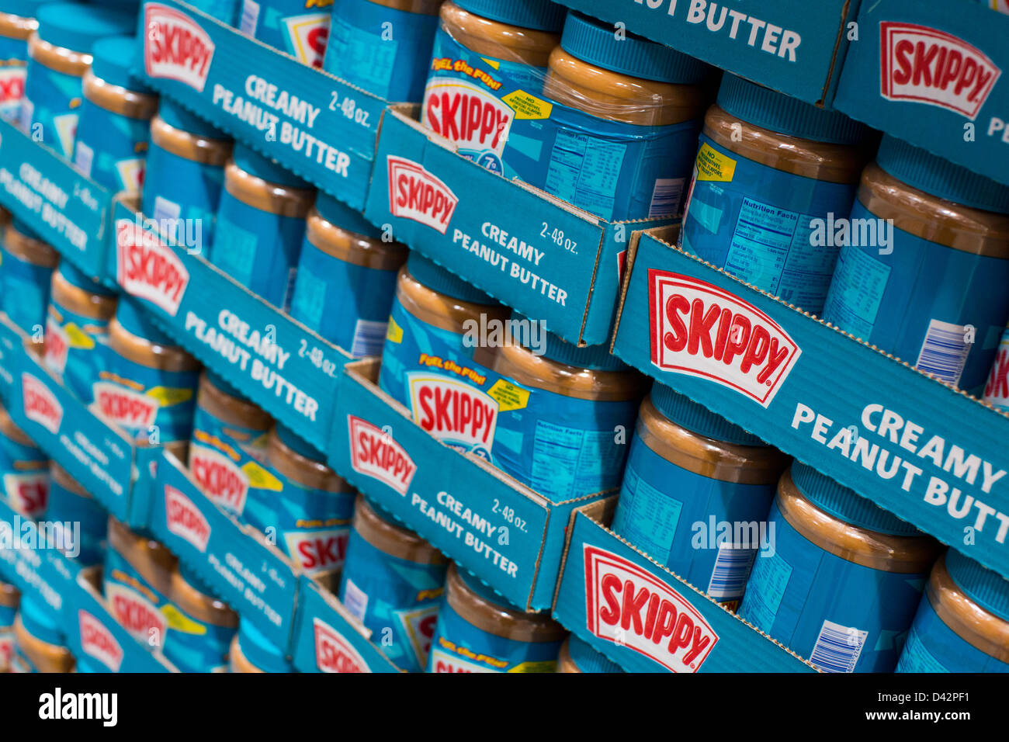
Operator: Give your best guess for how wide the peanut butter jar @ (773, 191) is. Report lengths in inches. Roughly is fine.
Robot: Around 5 inches.
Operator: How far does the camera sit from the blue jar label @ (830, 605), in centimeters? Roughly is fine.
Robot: Around 119 centimeters.
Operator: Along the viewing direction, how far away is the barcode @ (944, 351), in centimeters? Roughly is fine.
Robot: Around 112 centimeters.
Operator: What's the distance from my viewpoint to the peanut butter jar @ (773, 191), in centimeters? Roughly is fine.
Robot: Around 118 centimeters.
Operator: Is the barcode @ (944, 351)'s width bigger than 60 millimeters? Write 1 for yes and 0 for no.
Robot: 0
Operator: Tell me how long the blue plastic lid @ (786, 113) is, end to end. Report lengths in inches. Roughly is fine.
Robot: Around 4 inches.
